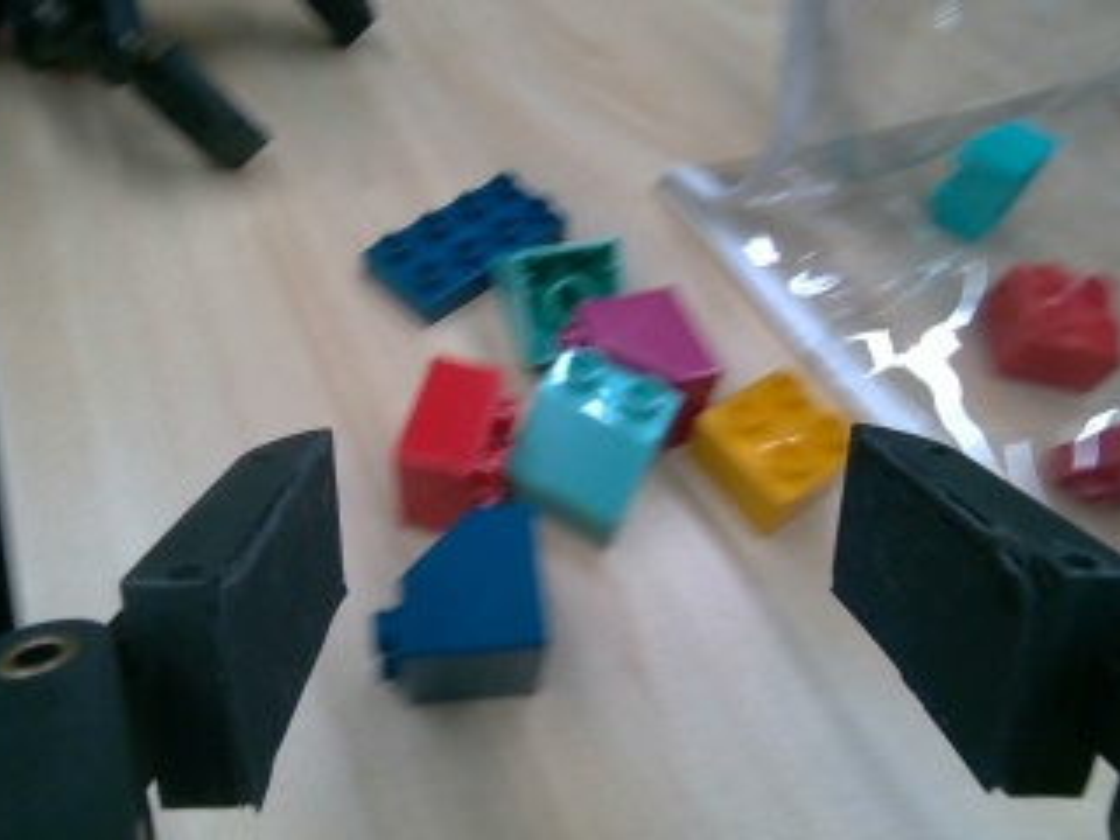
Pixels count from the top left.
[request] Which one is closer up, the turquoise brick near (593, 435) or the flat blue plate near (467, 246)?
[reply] The turquoise brick
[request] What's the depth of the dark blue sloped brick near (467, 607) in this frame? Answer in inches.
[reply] 5.8 in
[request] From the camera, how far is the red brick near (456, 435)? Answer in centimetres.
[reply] 17.3 cm
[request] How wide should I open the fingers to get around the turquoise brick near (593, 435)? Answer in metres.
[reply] 0.032 m
